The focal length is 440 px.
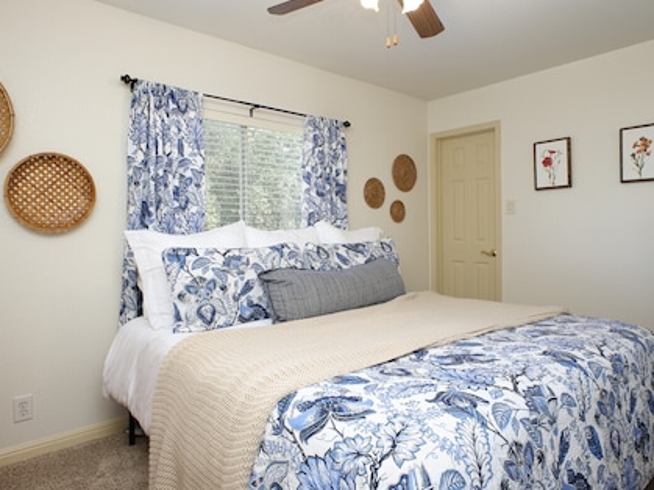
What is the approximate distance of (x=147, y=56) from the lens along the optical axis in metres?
2.53

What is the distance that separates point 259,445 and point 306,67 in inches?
113

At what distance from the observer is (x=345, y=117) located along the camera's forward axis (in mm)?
3584

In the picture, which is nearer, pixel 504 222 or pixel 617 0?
pixel 617 0

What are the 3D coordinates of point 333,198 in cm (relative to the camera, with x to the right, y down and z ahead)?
(4, -36, 338)

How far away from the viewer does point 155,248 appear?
91.0 inches

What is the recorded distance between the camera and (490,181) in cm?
396

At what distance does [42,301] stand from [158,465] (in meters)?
1.23

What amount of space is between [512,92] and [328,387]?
3398 mm

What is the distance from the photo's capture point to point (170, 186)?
2548mm

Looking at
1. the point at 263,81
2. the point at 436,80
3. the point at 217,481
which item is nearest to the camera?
the point at 217,481

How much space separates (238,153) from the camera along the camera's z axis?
2.96 m

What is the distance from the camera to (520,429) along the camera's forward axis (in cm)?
113

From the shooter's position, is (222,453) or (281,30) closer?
(222,453)

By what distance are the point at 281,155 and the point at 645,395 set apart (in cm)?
247

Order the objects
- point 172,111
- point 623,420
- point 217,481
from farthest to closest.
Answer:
point 172,111 → point 623,420 → point 217,481

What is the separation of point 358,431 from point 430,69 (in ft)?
10.2

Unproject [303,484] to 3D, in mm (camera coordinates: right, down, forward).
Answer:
(-56, 554, 1027)

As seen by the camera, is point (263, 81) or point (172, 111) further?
point (263, 81)

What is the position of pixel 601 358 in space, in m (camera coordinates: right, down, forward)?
(0.97, 0.40, 1.58)

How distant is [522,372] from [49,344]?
7.31 feet

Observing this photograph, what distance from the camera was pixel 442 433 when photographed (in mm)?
1002

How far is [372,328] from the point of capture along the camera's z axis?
188cm
